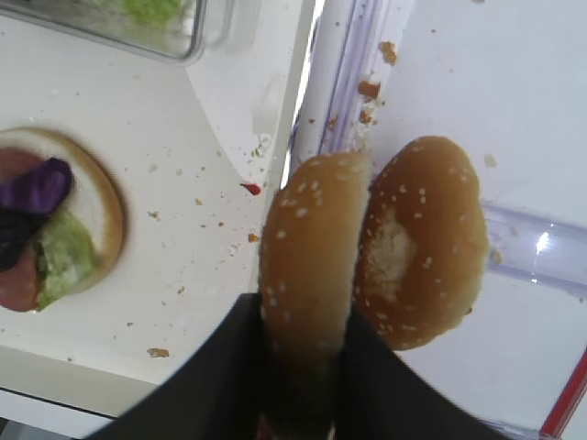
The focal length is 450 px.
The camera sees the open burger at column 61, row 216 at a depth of 232 millimeters.
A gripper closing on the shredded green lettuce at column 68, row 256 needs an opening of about 30 millimeters.
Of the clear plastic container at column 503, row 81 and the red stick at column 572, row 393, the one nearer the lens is the clear plastic container.
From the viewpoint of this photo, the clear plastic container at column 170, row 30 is 208 millimeters away.
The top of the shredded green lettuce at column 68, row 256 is 34 millimeters above the tabletop.
